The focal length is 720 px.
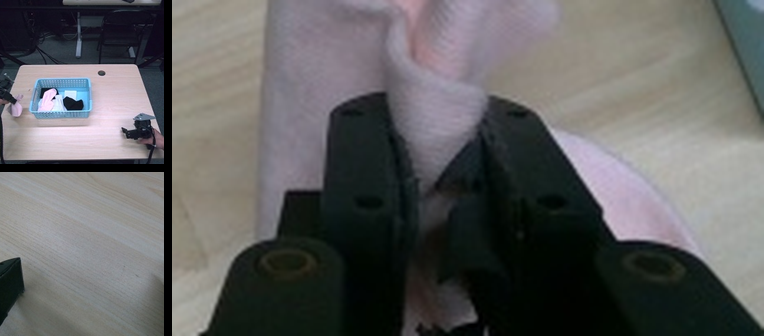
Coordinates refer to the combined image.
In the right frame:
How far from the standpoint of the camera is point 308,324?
6.4 centimetres

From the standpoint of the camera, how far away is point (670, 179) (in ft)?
0.68

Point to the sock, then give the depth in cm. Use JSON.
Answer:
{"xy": [443, 34], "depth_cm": 10.3}

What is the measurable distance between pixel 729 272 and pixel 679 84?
55mm

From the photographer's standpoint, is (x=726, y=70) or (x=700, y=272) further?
(x=726, y=70)

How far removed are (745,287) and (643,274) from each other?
0.15m

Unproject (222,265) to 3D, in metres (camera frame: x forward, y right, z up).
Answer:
(0.187, -0.066, -0.026)

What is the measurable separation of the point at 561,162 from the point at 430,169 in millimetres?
20

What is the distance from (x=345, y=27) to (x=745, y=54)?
125 mm

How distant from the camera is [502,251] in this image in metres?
0.09

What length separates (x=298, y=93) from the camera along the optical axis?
4.88 inches

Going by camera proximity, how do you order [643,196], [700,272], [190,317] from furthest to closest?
1. [190,317]
2. [643,196]
3. [700,272]

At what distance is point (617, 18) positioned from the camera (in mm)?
197

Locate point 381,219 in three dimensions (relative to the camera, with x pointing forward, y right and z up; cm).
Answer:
(7.8, -1.0, -0.6)

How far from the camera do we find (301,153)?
131mm

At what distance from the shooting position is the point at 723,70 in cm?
20.4

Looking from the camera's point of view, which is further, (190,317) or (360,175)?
(190,317)

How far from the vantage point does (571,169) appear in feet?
0.30
